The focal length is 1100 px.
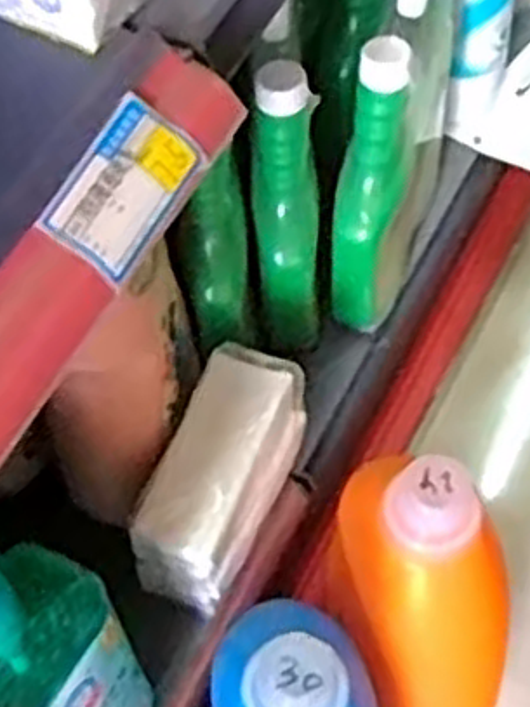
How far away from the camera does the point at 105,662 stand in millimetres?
539

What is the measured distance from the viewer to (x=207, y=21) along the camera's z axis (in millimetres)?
486

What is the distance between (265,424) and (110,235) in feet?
0.884

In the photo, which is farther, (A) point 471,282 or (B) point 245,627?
(A) point 471,282

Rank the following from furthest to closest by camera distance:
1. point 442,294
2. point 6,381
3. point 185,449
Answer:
point 442,294, point 185,449, point 6,381

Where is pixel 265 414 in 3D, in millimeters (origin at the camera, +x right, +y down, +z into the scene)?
(0, 38, 674)

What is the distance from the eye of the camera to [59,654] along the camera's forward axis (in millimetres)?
508

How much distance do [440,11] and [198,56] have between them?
32.3cm

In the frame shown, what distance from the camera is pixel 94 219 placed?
1.391 ft

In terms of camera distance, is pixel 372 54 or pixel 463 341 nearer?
pixel 372 54

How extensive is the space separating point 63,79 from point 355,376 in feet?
1.337

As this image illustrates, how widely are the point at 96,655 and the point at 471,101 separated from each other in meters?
0.627

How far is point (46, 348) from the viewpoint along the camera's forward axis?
40.6 cm

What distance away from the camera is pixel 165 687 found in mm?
683

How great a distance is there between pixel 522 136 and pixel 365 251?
0.848ft

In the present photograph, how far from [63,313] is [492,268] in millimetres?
736

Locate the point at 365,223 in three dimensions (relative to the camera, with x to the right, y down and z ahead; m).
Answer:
(0.068, -0.087, 0.741)

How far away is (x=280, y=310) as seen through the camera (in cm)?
77.5

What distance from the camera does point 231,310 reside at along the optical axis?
741mm

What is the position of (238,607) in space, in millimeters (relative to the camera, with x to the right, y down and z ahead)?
(-17, 169, 726)

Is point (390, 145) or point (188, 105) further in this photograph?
point (390, 145)

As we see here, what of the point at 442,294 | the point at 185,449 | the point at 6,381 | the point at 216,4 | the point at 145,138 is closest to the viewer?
the point at 6,381

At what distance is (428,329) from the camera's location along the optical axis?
1000 mm
